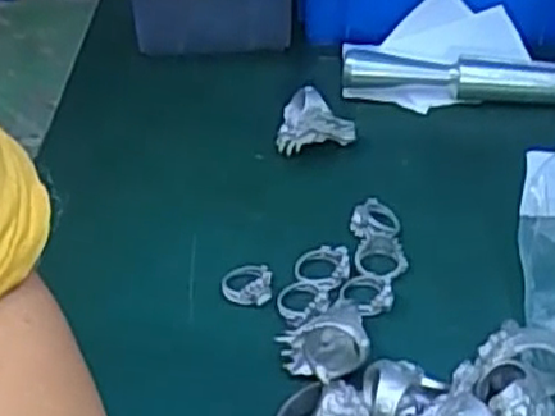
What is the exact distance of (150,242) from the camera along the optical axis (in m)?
0.408

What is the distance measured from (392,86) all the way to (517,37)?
0.083 m

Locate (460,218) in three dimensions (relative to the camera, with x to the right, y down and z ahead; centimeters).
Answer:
(8.4, 0.5, 41.5)

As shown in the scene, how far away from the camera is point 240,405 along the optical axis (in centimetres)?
33.4

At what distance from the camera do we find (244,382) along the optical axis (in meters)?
0.341

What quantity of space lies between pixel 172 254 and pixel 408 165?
0.442 feet

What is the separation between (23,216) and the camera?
26.8 centimetres

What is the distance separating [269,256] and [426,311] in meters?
0.072

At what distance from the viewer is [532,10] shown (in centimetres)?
52.8

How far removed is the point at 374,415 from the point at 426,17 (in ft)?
0.902

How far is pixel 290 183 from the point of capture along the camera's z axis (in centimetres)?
44.7

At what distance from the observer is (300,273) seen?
1.270 feet

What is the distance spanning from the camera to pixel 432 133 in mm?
485

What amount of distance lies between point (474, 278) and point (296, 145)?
124 mm

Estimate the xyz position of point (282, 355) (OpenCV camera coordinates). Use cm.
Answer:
(0.2, 5.8, 34.4)

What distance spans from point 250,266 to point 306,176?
0.082 metres

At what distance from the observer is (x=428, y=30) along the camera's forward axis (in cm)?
51.7

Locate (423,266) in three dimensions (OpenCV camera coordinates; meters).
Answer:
(0.064, 0.027, 0.396)
